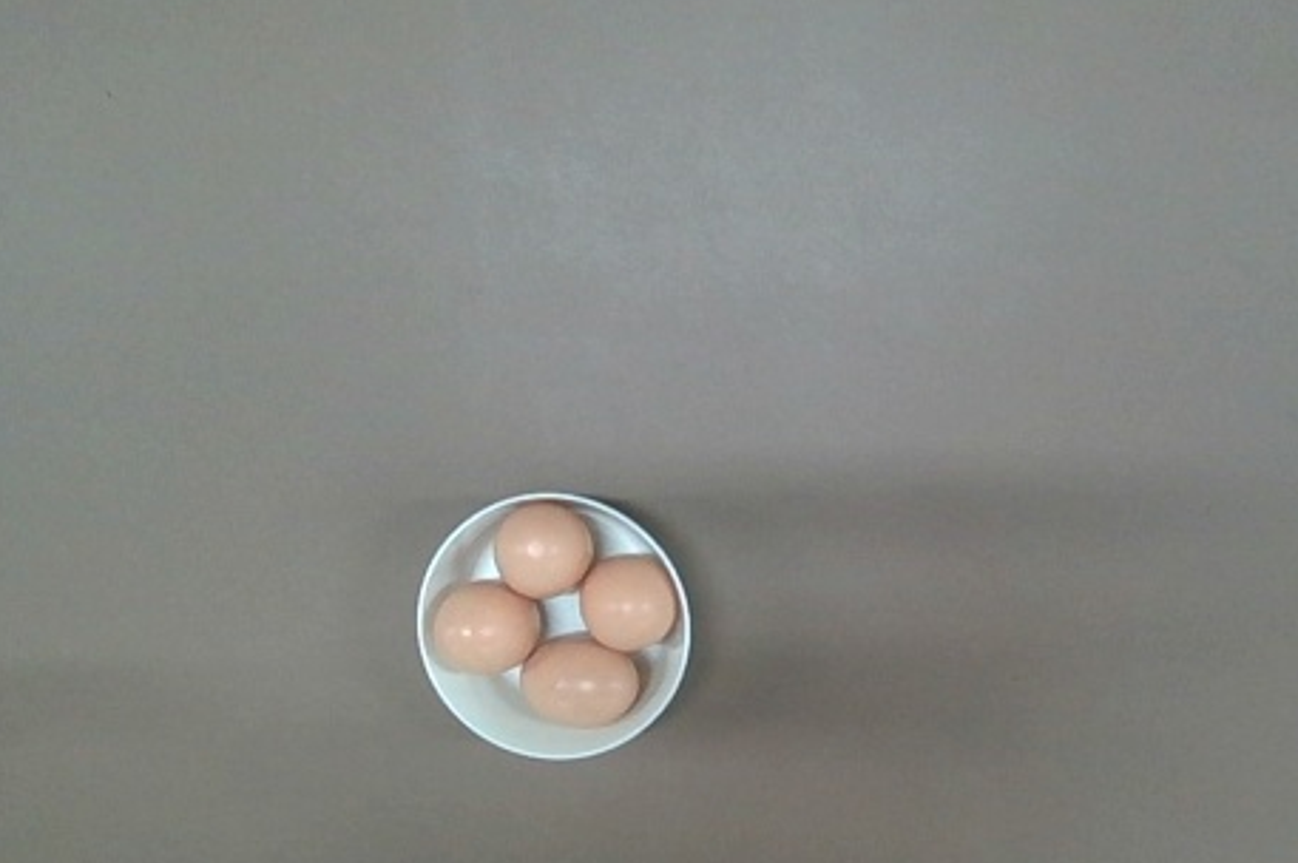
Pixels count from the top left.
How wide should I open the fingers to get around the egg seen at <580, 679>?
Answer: 2.0 inches
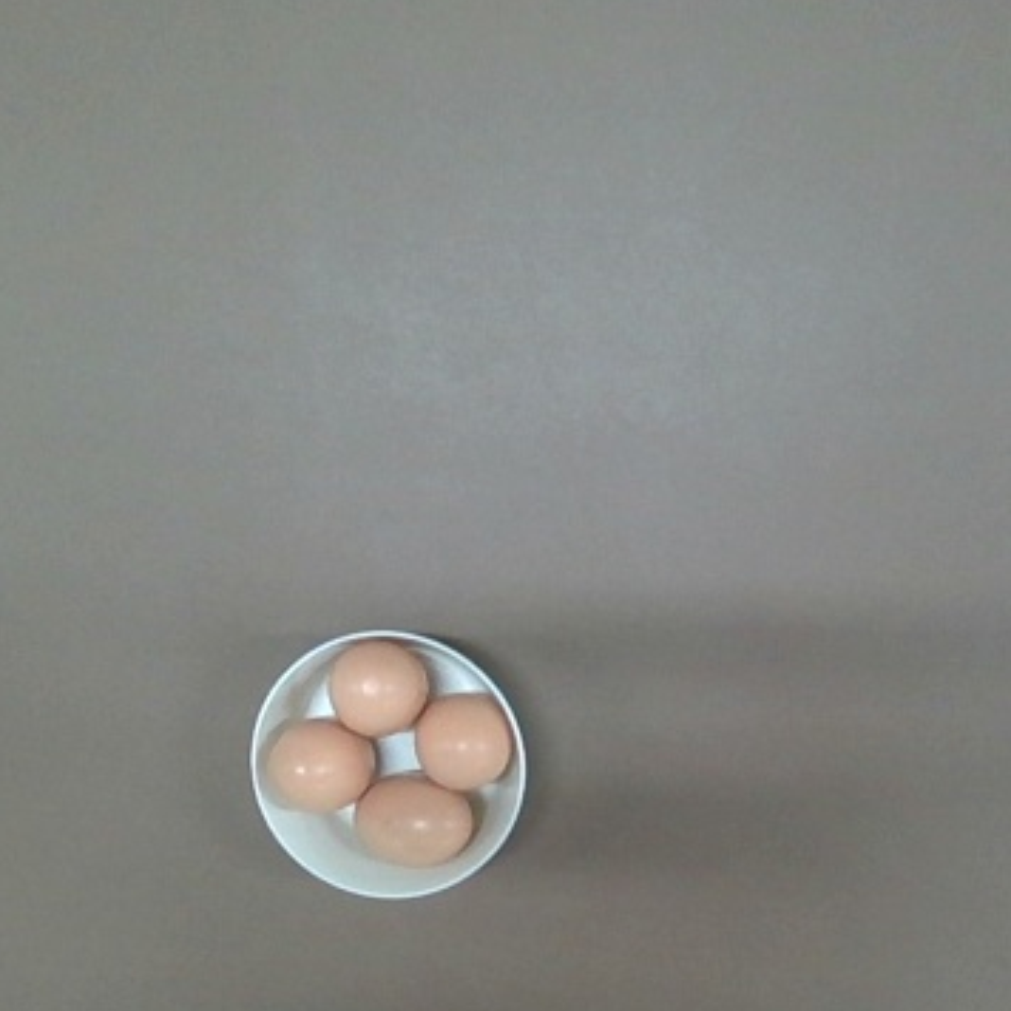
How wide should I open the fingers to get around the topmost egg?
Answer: 1.6 inches
